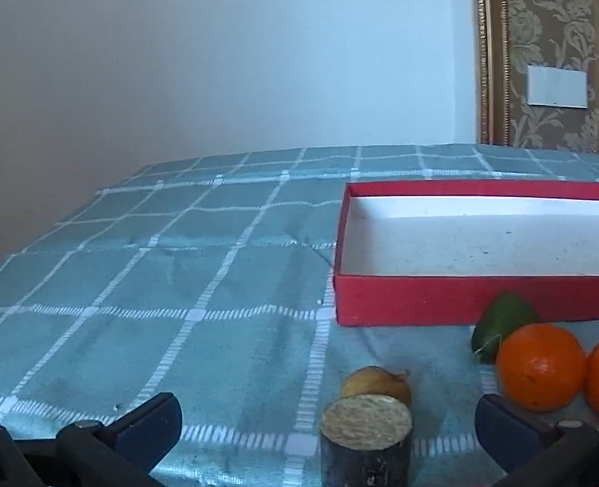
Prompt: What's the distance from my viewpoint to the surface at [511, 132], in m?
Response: 0.879 m.

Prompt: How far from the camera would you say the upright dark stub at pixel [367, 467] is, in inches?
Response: 5.3 in.

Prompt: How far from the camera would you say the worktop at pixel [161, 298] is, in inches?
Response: 12.5 in.

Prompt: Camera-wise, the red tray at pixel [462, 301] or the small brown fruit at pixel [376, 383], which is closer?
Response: The small brown fruit.

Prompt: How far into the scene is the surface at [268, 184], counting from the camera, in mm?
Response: 562 mm.

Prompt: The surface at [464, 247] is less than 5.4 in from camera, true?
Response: No.

